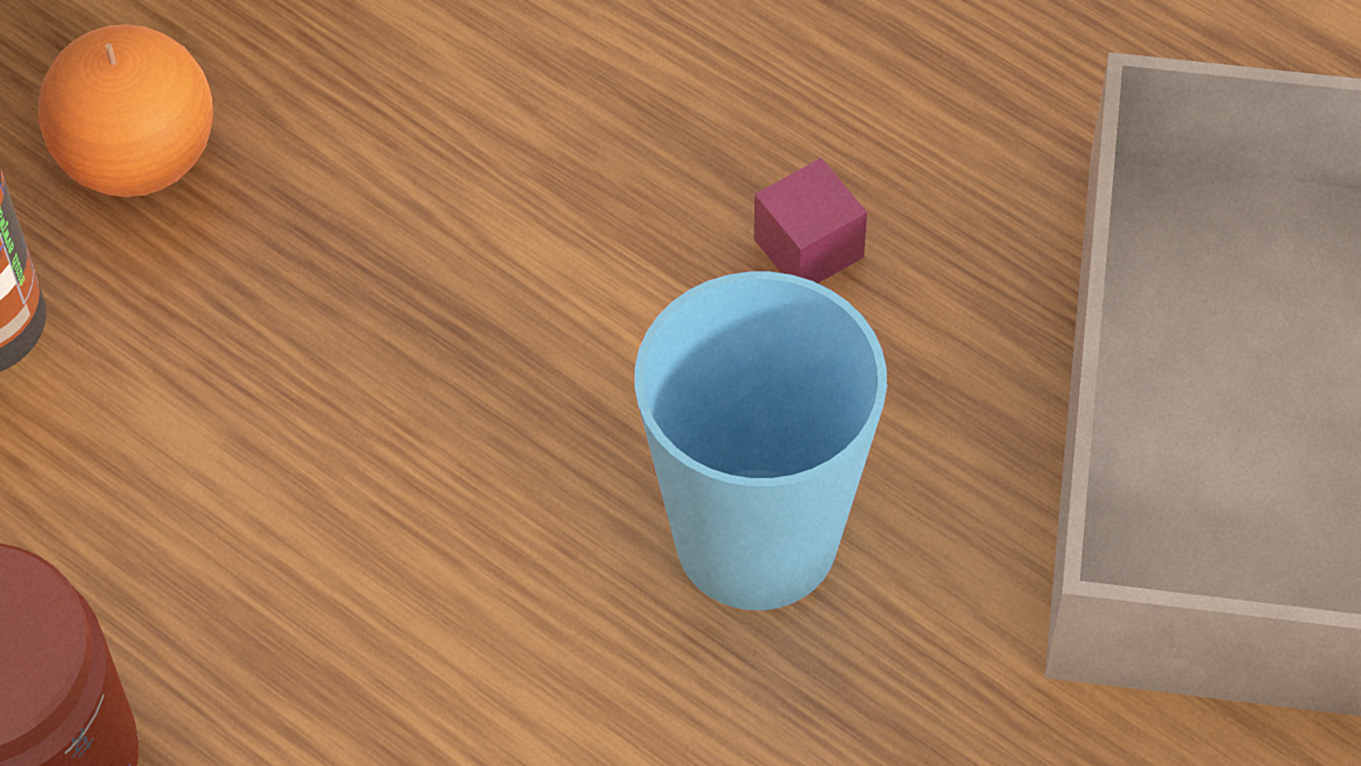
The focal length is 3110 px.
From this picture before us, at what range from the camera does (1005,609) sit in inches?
44.09

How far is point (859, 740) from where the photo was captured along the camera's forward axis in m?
1.094

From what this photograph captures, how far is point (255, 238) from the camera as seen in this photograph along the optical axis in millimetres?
1207

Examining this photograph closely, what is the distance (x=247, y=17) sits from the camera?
126.4 centimetres

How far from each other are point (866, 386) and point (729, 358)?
0.058m

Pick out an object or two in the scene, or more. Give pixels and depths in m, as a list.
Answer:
- cube (810, 224): 1.171 m

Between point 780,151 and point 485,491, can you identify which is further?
point 780,151

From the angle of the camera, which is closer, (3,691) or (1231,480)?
(3,691)

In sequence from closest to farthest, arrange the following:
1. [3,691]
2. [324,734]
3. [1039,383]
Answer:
[3,691] → [324,734] → [1039,383]

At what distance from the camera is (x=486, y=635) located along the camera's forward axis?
3.663 ft

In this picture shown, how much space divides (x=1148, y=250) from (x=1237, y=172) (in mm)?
51

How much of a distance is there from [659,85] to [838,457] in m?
0.270

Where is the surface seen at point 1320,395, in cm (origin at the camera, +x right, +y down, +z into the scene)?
(23.9, 0.5, 116.3)

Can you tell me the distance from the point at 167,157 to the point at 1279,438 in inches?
16.98

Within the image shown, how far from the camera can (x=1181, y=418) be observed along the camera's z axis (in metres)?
1.158

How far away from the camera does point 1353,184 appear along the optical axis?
1.209 metres

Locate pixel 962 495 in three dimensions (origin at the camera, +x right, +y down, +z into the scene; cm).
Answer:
(10.4, 4.1, 114.5)

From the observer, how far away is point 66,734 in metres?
1.013
